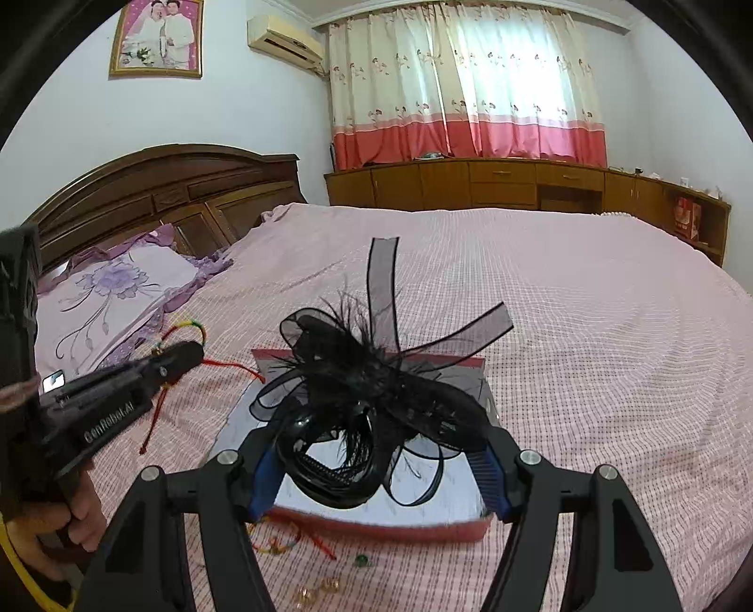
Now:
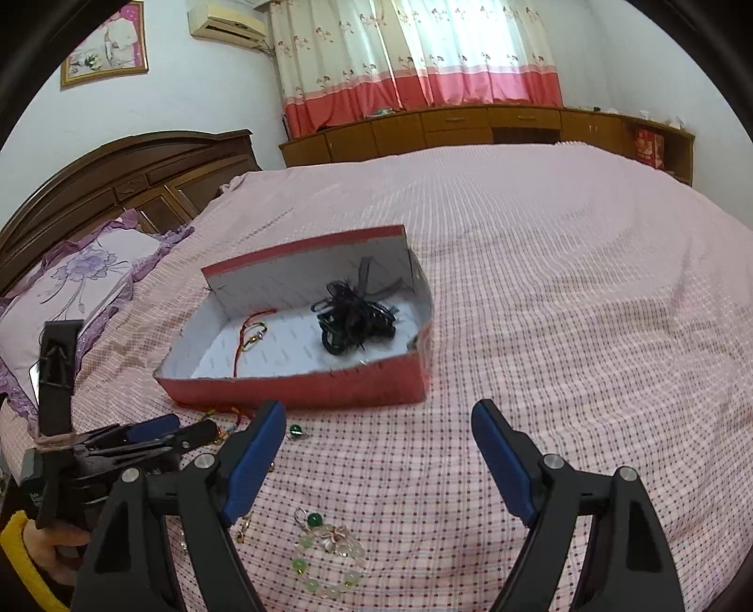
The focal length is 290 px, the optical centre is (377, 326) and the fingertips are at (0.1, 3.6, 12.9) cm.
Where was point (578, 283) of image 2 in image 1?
[626, 422]
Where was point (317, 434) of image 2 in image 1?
[383, 564]
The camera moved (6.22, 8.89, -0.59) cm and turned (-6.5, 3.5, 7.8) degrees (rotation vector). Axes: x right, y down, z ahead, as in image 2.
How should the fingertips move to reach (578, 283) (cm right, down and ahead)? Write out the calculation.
In image 1: (626, 422)
Lens distortion: too large to triangulate
Depth by eye ≈ 25.1 cm
Right of the camera ≈ 21.2 cm
Down from the camera ≈ -4.5 cm
Offset = (right, down, depth) - fingertips = (21.2, -4.5, 25.1) - (0.1, 3.6, 12.9) = (21.1, -8.1, 12.2) cm
Would the fingertips close on that exact spot? no
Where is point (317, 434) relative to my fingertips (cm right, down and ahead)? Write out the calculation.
In image 1: (383, 564)
Lens distortion: too large to triangulate
Depth by eye ≈ 20.1 cm
Right of the camera ≈ -4.4 cm
Down from the camera ≈ 8.0 cm
Offset = (right, down, depth) - fingertips = (-4.4, 8.0, 20.1) - (0.1, 3.6, 12.9) = (-4.5, 4.4, 7.2) cm
Would the fingertips close on that exact spot? no
